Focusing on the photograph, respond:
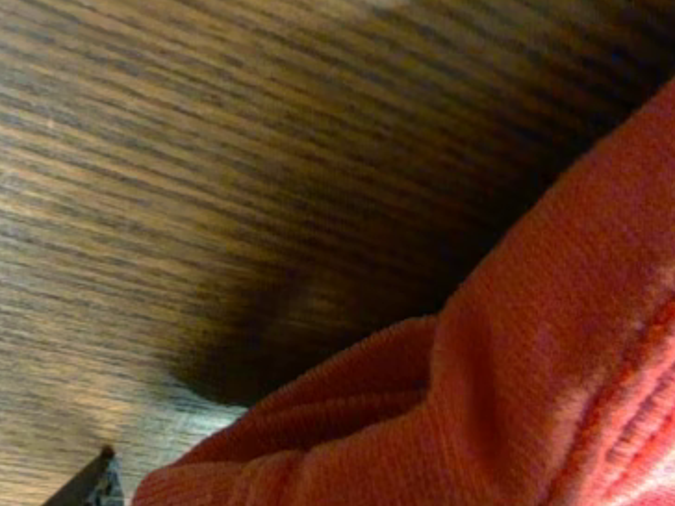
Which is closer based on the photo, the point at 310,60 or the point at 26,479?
the point at 310,60

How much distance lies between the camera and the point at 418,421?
0.215 ft

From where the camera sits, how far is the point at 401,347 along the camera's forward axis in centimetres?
8.0

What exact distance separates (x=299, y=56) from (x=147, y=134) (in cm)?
1.8

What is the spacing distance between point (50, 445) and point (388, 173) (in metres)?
0.064

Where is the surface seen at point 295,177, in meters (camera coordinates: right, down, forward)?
(-0.005, -0.009, 0.069)

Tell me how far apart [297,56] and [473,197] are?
28 millimetres

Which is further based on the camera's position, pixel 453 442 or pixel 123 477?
pixel 123 477

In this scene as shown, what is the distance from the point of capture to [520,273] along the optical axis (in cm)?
6.5

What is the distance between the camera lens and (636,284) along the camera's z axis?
0.058 m

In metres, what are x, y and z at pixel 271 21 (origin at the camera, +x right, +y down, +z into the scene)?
(-0.007, -0.023, 0.059)

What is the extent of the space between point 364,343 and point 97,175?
0.131ft

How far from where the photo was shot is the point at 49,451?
86 mm

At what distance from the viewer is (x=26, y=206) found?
6.4 cm

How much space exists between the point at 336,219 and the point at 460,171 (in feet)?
0.050

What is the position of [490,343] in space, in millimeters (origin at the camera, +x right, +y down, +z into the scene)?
(16, 9, 65)

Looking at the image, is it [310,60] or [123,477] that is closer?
[310,60]

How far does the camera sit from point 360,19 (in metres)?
0.061

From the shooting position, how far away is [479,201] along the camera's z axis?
7.5 centimetres

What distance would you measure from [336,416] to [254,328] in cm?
1.6

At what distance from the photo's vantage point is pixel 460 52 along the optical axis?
0.065 metres
